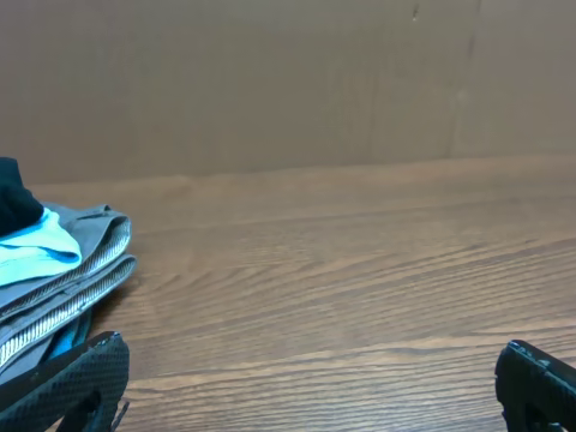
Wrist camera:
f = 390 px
How far from the camera would you say the spot at pixel (310,37) is? Answer in mm.
Answer:
around 531 millimeters
Is the spot at pixel (175,337) more than 200 millimeters from where the picture was taken? Yes or no?
Answer:
yes
For my depth test, please say which of the spot at pixel (454,30) and the spot at pixel (165,375) is the farther object.
Answer:
the spot at pixel (454,30)
distance from camera to the spot at pixel (49,292)? Answer in mm.
Answer:
around 289 millimeters
